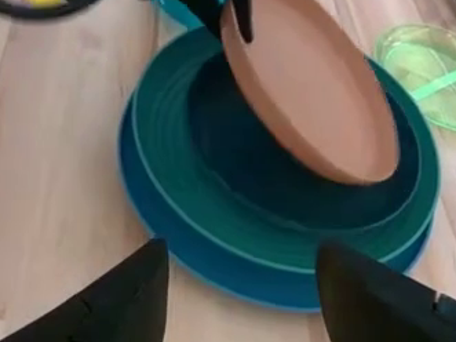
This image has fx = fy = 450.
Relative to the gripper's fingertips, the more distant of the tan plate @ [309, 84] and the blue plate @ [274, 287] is the tan plate.
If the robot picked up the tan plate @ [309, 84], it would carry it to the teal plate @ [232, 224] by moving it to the left in the frame.
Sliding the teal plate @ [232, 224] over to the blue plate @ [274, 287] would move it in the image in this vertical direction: down.
